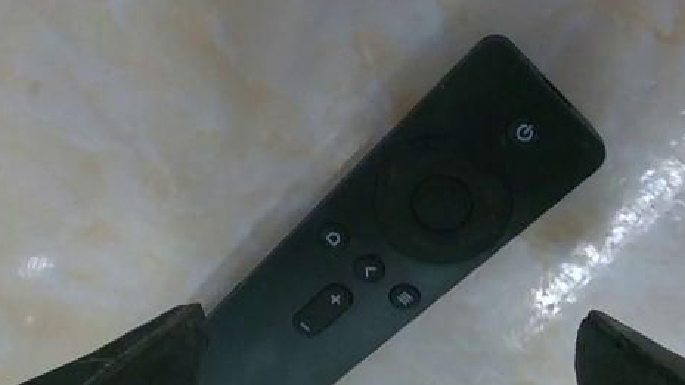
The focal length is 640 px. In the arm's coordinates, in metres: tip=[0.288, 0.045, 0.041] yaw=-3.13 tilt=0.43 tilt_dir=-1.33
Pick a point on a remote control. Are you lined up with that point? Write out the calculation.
Remote control: at (492, 148)
Where the gripper would land: (389, 298)
Offset right in the image ≈ 0.022 m
Offset up in the image ≈ 0.040 m
Image right, in the arm's axes = (cos(yaw), sin(yaw)) = (cos(-3.13), sin(-3.13)) = (-1.000, -0.012)
Image up, in the arm's axes = (-sin(yaw), cos(yaw)) = (0.012, -1.000)
Move = offset right * image right + offset up * image up = 0.022 * (-1.000, -0.012) + 0.040 * (0.012, -1.000) = (-0.022, -0.040) m
Target = tip + move = (0.288, 0.045) + (-0.022, -0.040) = (0.266, 0.005) m
Length of the move = sqrt((-0.022)^2 + (-0.040)^2) = 0.046 m
Lined up (within 0.02 m)? 0.046 >= 0.02, so no
